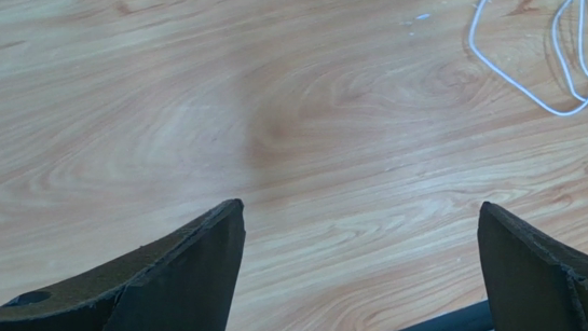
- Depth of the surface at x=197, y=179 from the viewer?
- 310 millimetres
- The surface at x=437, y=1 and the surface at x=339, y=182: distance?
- 138 millimetres
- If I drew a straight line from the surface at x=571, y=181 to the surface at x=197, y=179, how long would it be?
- 268 millimetres
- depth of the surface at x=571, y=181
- 322 millimetres
